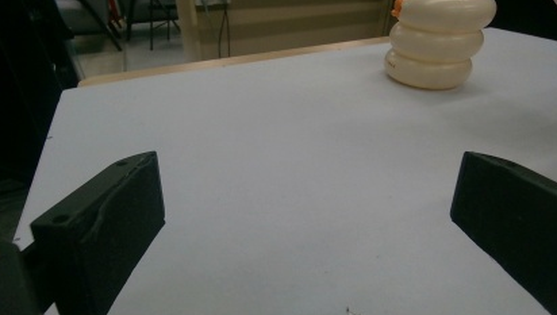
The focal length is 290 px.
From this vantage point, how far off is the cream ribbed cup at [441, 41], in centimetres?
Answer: 32.0 centimetres.
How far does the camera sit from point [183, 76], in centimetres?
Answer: 39.3 centimetres.
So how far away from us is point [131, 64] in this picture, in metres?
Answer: 2.530 metres.
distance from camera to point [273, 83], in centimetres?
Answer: 37.3 centimetres.
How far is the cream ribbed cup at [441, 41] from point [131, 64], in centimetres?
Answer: 273.5 centimetres.
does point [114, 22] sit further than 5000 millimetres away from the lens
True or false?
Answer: False.
